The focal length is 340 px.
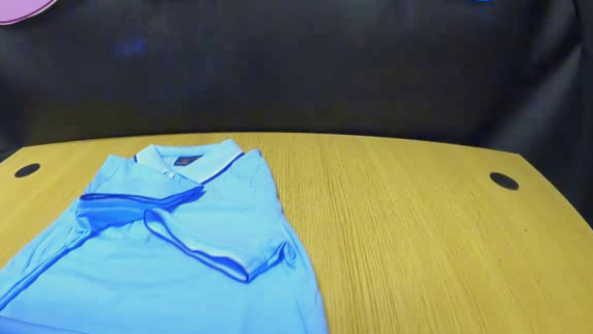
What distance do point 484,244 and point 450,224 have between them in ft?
0.162

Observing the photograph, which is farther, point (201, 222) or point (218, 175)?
point (218, 175)

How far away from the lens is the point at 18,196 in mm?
377

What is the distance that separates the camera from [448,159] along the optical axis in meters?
0.521

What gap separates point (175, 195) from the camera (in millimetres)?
346

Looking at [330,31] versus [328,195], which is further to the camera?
[330,31]

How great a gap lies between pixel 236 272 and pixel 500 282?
0.261 m

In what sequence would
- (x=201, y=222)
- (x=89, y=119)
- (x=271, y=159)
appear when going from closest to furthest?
(x=201, y=222), (x=271, y=159), (x=89, y=119)

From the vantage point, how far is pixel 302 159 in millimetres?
486

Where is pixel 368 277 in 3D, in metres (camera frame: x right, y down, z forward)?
(0.067, 0.105, 0.273)

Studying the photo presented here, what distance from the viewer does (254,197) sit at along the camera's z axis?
374mm

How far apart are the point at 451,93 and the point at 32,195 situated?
0.747 meters

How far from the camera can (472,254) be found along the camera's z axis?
306mm

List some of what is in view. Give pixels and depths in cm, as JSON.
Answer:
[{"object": "blue shirt", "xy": [163, 287], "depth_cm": 24.6}, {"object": "wooden table", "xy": [484, 287], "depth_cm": 26.3}]

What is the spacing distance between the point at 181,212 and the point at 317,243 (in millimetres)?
149

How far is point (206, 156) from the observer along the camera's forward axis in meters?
0.459

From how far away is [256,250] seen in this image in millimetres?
279

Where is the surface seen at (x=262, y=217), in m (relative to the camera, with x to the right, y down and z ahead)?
(-0.034, 0.058, 0.333)
